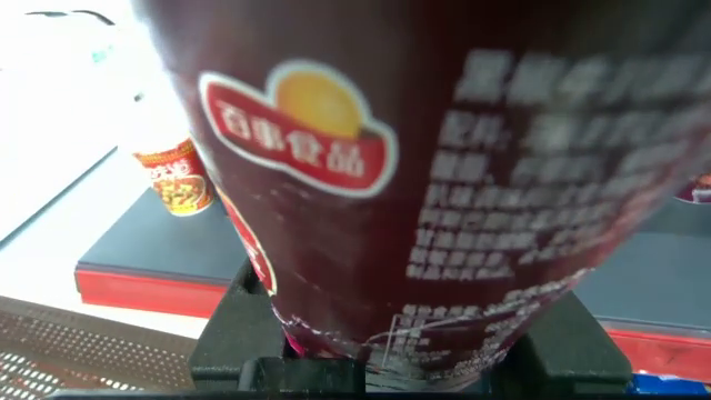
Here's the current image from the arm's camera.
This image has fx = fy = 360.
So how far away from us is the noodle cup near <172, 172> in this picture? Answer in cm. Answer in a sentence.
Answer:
From the lens, the noodle cup near <172, 172> is about 40.2 cm away.
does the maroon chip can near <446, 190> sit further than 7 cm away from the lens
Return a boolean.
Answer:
False
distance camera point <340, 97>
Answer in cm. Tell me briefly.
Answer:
Point <340, 97> sits 3.4 cm from the camera.
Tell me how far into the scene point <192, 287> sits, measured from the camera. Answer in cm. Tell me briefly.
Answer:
The camera sees point <192, 287> at a depth of 37.3 cm.
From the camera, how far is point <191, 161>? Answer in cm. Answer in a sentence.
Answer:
From where the picture was taken, point <191, 161> is about 40.2 cm away.
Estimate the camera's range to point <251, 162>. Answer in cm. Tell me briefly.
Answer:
The distance from the camera to point <251, 162> is 4.3 cm.
